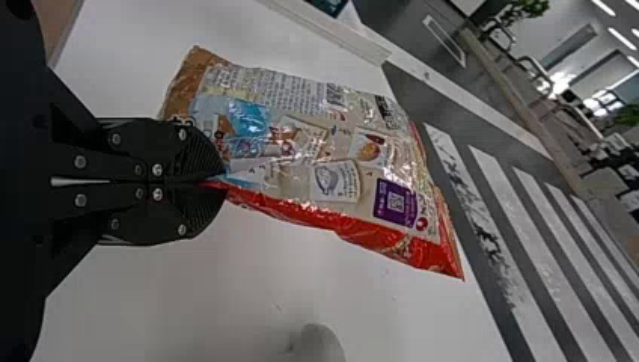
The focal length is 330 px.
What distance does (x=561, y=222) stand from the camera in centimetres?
379.1

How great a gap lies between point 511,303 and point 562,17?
1055.9 cm

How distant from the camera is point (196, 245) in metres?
0.30

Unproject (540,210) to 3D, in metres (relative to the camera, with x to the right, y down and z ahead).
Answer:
(2.366, 0.339, 3.566)

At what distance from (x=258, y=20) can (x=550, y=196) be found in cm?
469.0

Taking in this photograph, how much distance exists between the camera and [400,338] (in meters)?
0.38

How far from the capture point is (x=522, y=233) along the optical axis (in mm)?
2864

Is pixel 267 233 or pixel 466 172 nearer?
pixel 267 233

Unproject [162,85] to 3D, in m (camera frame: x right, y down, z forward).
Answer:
(-0.192, -0.112, 0.385)

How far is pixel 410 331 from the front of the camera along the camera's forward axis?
395 millimetres

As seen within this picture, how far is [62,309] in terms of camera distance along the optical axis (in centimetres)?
22.2

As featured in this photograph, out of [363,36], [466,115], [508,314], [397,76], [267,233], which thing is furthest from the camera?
[466,115]

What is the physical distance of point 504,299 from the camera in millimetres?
2063

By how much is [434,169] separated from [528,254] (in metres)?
1.10

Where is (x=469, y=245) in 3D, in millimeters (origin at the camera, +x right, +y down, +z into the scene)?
(969, 439, 2184)

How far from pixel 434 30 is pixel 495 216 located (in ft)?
14.44

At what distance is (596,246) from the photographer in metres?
4.09

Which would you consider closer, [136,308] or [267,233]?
[136,308]

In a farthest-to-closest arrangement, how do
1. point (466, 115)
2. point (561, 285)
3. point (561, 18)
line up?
point (561, 18) > point (466, 115) > point (561, 285)

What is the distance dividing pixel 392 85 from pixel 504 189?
151.8 centimetres

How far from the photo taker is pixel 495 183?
3185 mm

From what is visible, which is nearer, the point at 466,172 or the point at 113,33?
the point at 113,33

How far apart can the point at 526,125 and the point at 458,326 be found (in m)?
6.62
